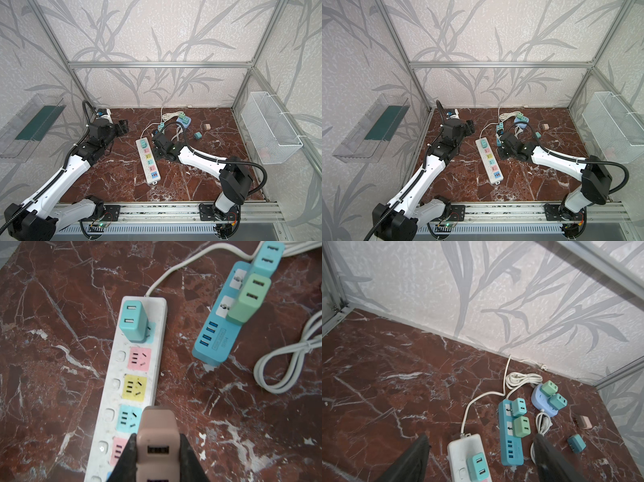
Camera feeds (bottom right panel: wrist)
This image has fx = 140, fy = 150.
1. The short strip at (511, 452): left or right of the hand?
right
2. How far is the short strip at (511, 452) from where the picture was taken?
35.8 centimeters
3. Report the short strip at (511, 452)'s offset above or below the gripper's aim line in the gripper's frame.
26.4 centimeters down
